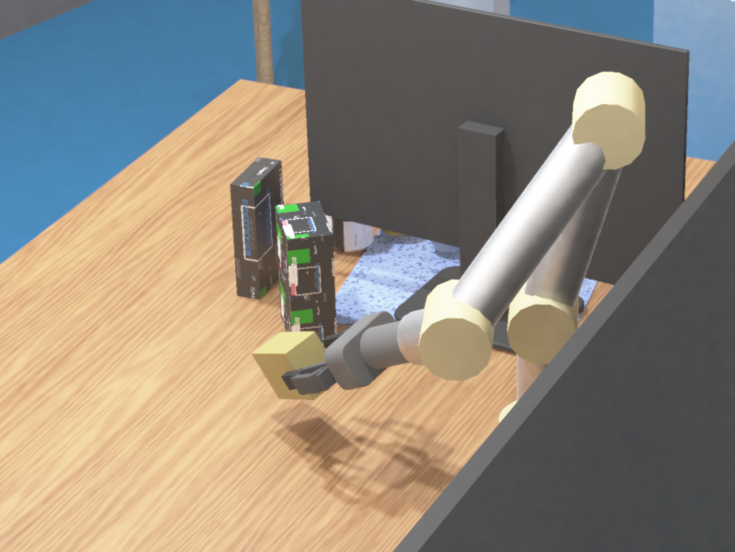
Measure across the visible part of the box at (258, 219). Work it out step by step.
True span ≈ 18.7 cm
Opposite edges: (255, 160), (262, 296)
Span in the image = √((262 − 255)² + (296 − 160)²) = 136 px
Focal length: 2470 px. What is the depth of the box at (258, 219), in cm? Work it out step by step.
Depth = focal length × true span ÷ span in the image = 2470 × 18.7 ÷ 136 = 339.6 cm
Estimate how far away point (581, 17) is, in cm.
606.0
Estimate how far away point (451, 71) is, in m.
3.194
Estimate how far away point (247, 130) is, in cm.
388.5
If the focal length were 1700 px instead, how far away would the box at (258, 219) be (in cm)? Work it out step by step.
Depth = focal length × true span ÷ span in the image = 1700 × 18.7 ÷ 136 = 233.8 cm
